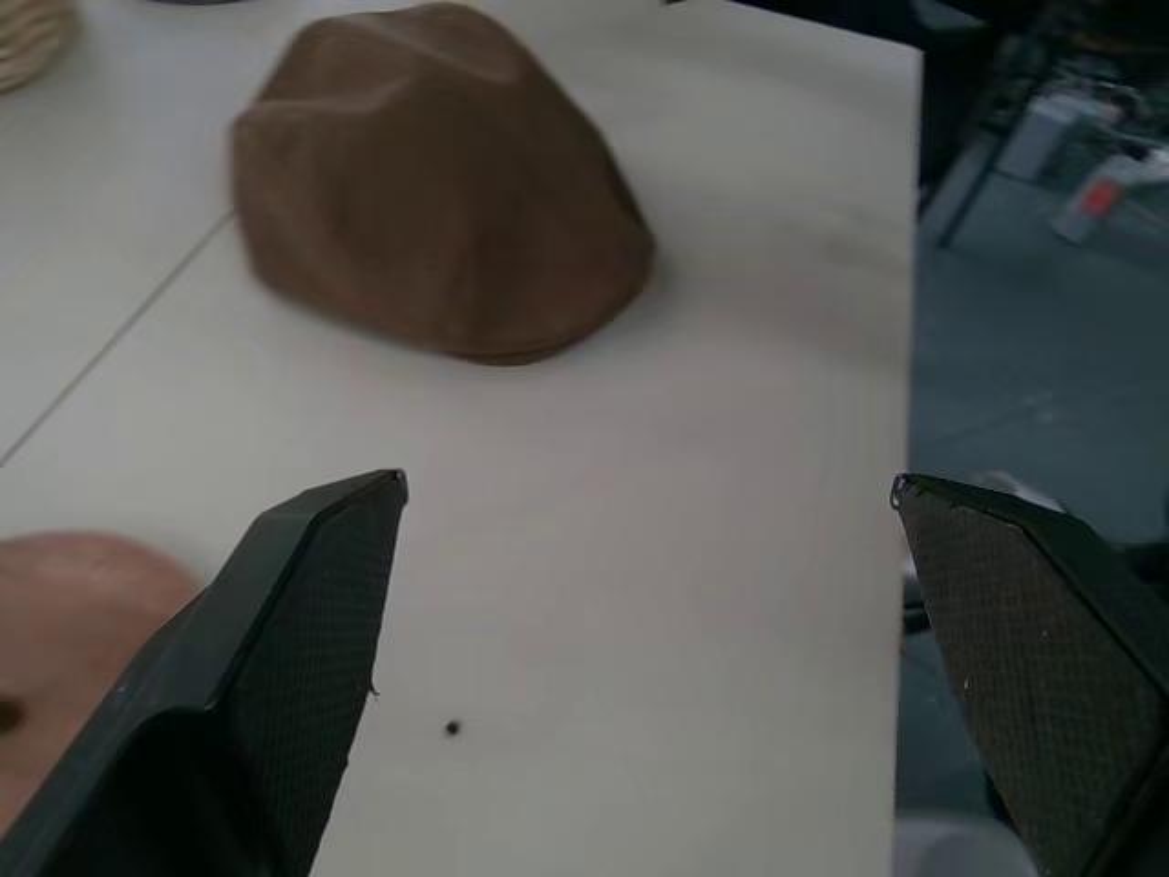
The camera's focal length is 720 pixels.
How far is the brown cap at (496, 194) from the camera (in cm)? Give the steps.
Actual span ≈ 21.6 cm
Opposite edges: (250, 109), (651, 249)
Apparent span = √((651 - 250)² + (249 - 109)²) = 425 px
Depth = focal length × actual span / apparent span = 720 × 21.6 / 425 = 36.6 cm
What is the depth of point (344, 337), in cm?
35.5
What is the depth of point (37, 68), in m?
0.436
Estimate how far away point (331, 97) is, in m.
0.357
